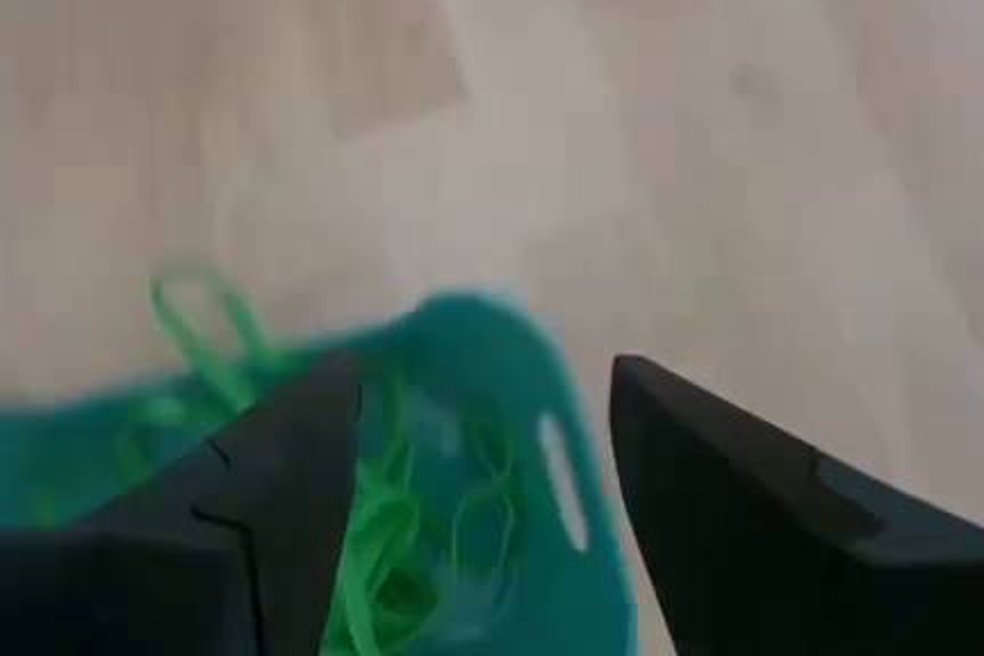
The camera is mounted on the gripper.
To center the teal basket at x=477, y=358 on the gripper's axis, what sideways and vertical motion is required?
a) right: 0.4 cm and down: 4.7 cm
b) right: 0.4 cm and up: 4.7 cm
a)
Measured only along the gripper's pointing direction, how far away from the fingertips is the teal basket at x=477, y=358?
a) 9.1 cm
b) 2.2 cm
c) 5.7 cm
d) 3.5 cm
a)
